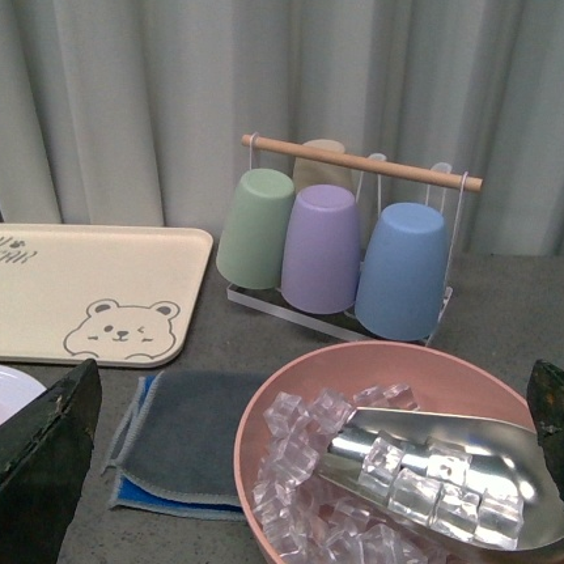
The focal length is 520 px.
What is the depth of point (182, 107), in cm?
64.7
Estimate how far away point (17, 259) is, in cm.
68.3
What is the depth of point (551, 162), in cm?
64.6
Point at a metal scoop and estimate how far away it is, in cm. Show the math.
Position in the image: (509, 459)
Opposite edges: (428, 538), (493, 420)
Size in the image = √((493 - 428)² + (538 - 420)²) = 135 px
Physical size ≈ 8.1 cm
Distance = focal length · physical size / size in the image = 520 · 8.1 / 135 = 31.2 cm
